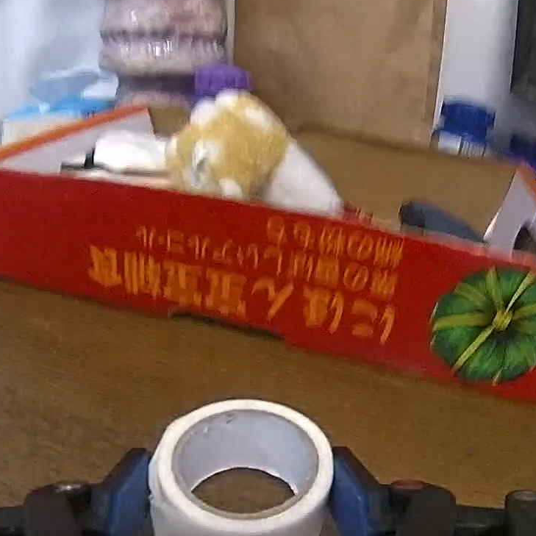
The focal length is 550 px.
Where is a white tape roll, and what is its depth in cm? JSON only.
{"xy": [223, 436], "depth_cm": 15.1}
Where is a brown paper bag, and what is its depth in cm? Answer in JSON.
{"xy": [338, 8], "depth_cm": 43.6}
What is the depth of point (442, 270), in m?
0.21
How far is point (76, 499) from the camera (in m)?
0.10
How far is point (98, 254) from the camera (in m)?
0.27
